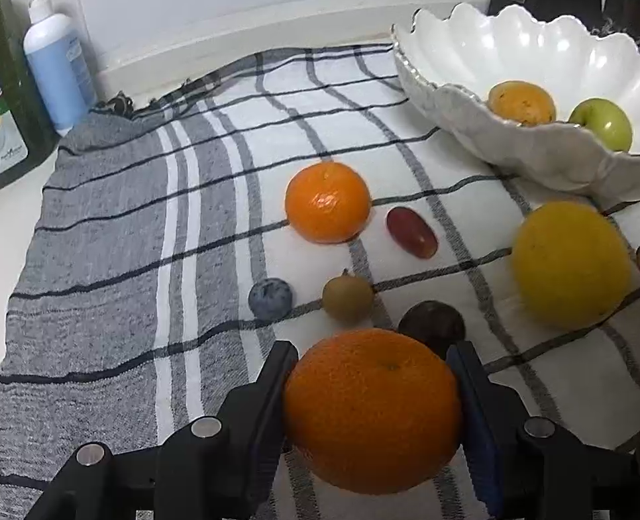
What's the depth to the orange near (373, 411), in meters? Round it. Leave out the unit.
0.08
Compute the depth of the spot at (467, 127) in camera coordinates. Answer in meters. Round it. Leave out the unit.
0.21
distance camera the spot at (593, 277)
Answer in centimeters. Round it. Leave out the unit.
14
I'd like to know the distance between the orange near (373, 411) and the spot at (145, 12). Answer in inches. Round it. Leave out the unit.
19
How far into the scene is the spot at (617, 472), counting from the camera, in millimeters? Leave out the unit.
57
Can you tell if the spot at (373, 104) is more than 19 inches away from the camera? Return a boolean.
False
